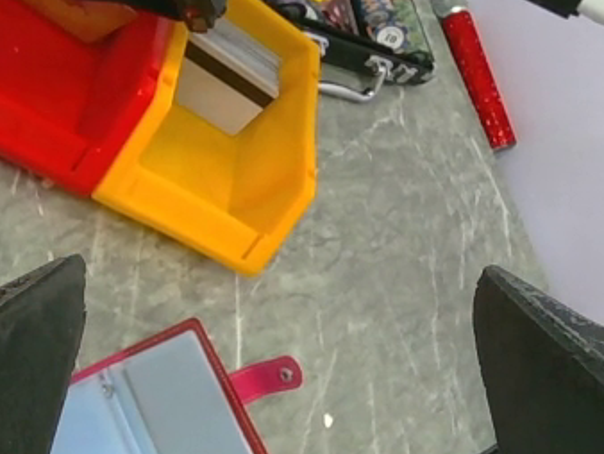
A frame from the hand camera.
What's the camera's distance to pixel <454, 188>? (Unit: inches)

29.4 in

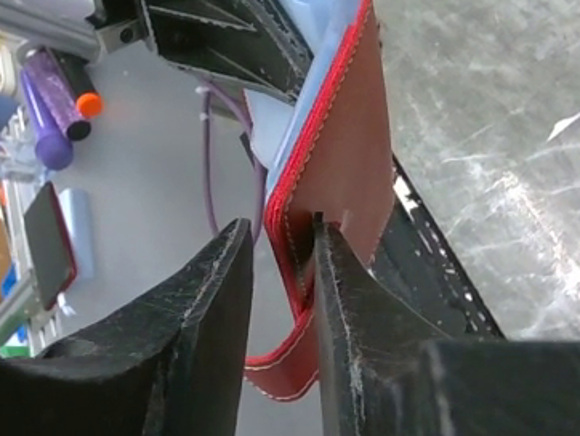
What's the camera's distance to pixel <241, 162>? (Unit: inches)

24.7 in

